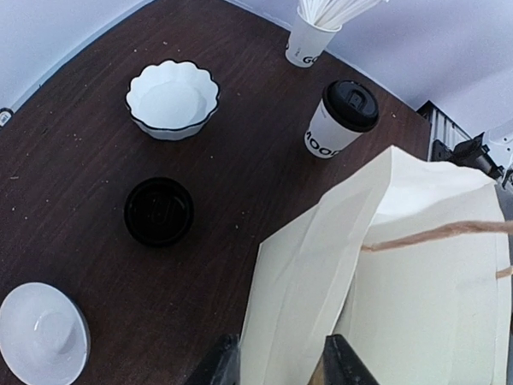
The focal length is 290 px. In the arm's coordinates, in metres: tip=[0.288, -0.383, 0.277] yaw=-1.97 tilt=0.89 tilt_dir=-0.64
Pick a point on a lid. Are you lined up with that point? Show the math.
Lid: at (158, 210)
Where the gripper would land if lowered straight down: (221, 328)
Offset right in the image ≈ -0.093 m
Offset up in the image ≈ 0.138 m
Image right, in the arm's axes = (cos(yaw), sin(yaw)) = (cos(-1.97), sin(-1.97)) = (-0.389, -0.921)
Image up, in the arm's axes = (-sin(yaw), cos(yaw)) = (0.921, -0.389)
Move = offset right * image right + offset up * image up = -0.093 * (-0.389, -0.921) + 0.138 * (0.921, -0.389) = (0.163, 0.032) m
New position = tip + move = (0.288, -0.383) + (0.163, 0.032) = (0.451, -0.351) m
Length of the move = sqrt(0.163^2 + 0.032^2) = 0.166 m
Lined up (within 0.02 m)? 0.166 >= 0.02, so no
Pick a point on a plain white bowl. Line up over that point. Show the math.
Plain white bowl: at (172, 99)
Where the gripper would land if lowered straight down: (221, 328)
Offset right in the image ≈ -0.110 m
Offset up in the image ≈ 0.319 m
Image right, in the arm's axes = (cos(yaw), sin(yaw)) = (cos(-1.97), sin(-1.97)) = (-0.389, -0.921)
Image up, in the arm's axes = (-sin(yaw), cos(yaw)) = (0.921, -0.389)
Move = offset right * image right + offset up * image up = -0.110 * (-0.389, -0.921) + 0.319 * (0.921, -0.389) = (0.337, -0.023) m
New position = tip + move = (0.288, -0.383) + (0.337, -0.023) = (0.625, -0.406) m
Length of the move = sqrt(0.337^2 + (-0.023)^2) = 0.338 m
Lined up to begin with (within 0.02 m)? 0.338 >= 0.02, so no
